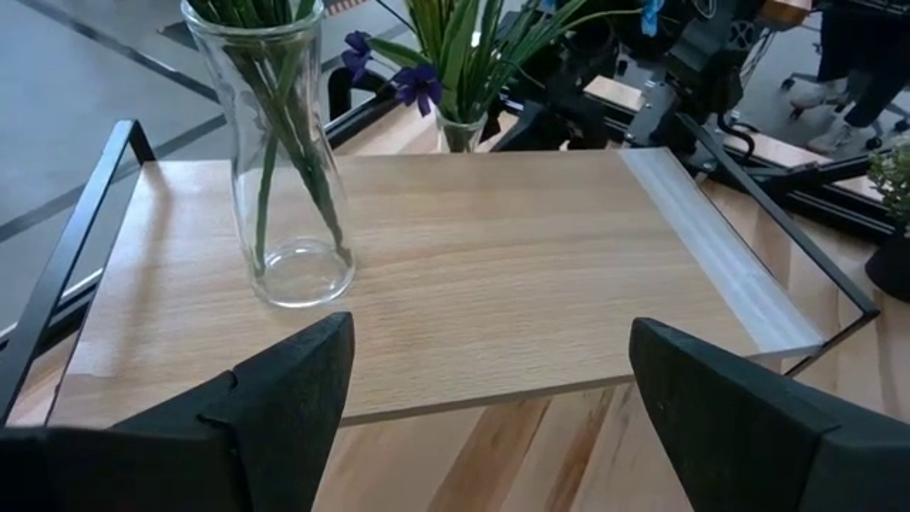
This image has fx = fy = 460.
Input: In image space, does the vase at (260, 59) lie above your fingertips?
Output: Yes.
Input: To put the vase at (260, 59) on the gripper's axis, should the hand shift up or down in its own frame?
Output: Up.
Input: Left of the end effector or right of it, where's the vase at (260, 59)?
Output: Left.
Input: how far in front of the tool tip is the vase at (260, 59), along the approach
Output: Around 0.076 m.
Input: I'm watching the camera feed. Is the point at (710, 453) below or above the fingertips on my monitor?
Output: Below.
